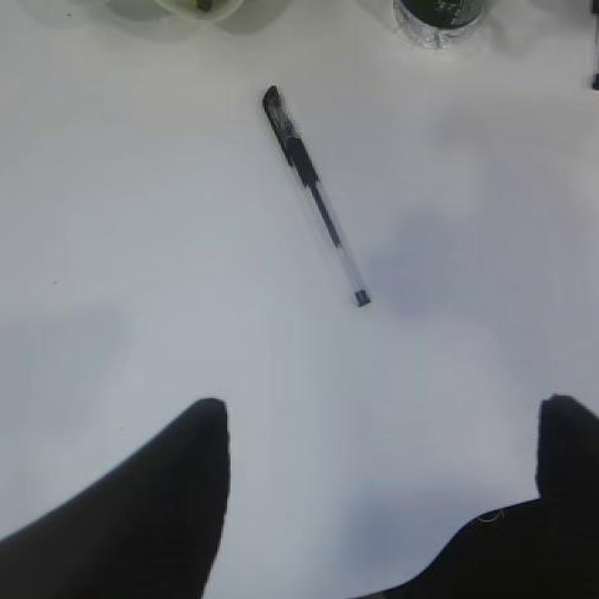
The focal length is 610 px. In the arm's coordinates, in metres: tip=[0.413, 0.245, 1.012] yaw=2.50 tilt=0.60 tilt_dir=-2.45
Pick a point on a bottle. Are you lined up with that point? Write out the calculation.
Bottle: at (438, 24)
Where the gripper would land, going straight down: (311, 422)
Error right in the picture ≈ 0.070 m
Error up in the picture ≈ 0.247 m
Picture right, in the arm's axes = (cos(yaw), sin(yaw)) = (cos(2.50), sin(2.50)) = (-0.801, 0.598)
Picture up, in the arm's axes = (-sin(yaw), cos(yaw)) = (-0.598, -0.801)
Move = error right * picture right + error up * picture up = 0.070 * (-0.801, 0.598) + 0.247 * (-0.598, -0.801) = (-0.204, -0.156) m
New position = tip + move = (0.413, 0.245) + (-0.204, -0.156) = (0.209, 0.089) m
Distance to move = sqrt((-0.204)^2 + (-0.156)^2) = 0.257 m
Lined up (within 0.02 m)? 0.257 >= 0.02, so no
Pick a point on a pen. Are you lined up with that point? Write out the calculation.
Pen: at (293, 149)
Where the gripper would land, going straight down: (311, 422)
Error right in the picture ≈ -0.017 m
Error up in the picture ≈ 0.166 m
Picture right, in the arm's axes = (cos(yaw), sin(yaw)) = (cos(2.50), sin(2.50)) = (-0.801, 0.598)
Picture up, in the arm's axes = (-sin(yaw), cos(yaw)) = (-0.598, -0.801)
Move = error right * picture right + error up * picture up = -0.017 * (-0.801, 0.598) + 0.166 * (-0.598, -0.801) = (-0.086, -0.143) m
New position = tip + move = (0.413, 0.245) + (-0.086, -0.143) = (0.327, 0.102) m
Distance to move = sqrt((-0.086)^2 + (-0.143)^2) = 0.167 m
Lined up (within 0.02 m)? 0.167 >= 0.02, so no
